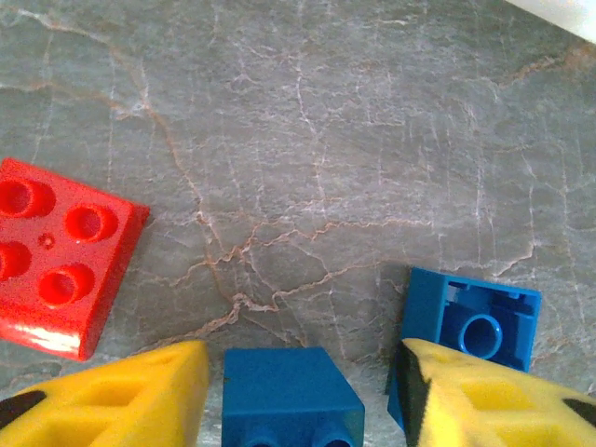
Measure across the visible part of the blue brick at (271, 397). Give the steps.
Physical size ≈ 3.2 cm
Endpoints: (223, 397), (358, 397)
Size in pixels = 358 - 223 = 135 px
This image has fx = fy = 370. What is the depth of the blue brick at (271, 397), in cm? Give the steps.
Depth = focal length * physical size / size in pixels = 370 * 3.2 / 135 = 8.8 cm
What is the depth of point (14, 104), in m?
0.10
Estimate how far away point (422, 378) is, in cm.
7.2
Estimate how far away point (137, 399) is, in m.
0.06
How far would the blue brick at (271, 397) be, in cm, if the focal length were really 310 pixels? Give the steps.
Depth = focal length * physical size / size in pixels = 310 * 3.2 / 135 = 7.3 cm
